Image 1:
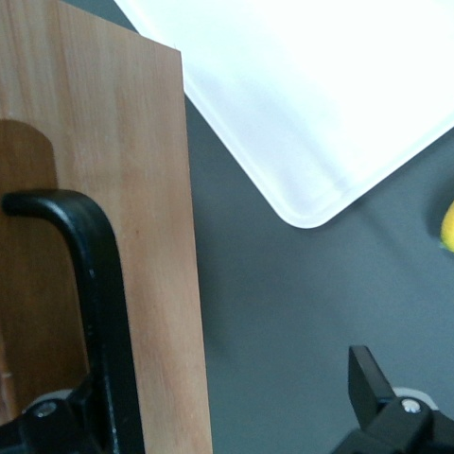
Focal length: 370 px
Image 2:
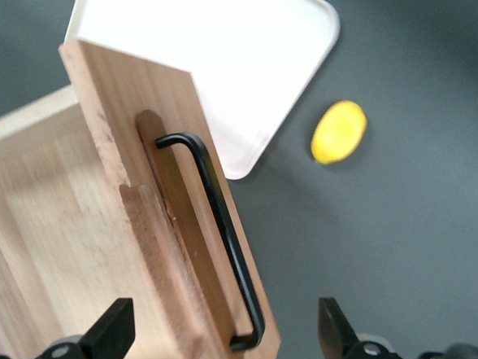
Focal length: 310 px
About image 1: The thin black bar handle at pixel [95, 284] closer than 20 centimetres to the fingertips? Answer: Yes.
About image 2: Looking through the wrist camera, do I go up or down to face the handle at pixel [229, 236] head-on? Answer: up
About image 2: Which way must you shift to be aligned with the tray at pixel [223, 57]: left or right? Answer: left
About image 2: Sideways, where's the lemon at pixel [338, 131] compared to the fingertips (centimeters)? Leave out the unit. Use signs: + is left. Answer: -12.6
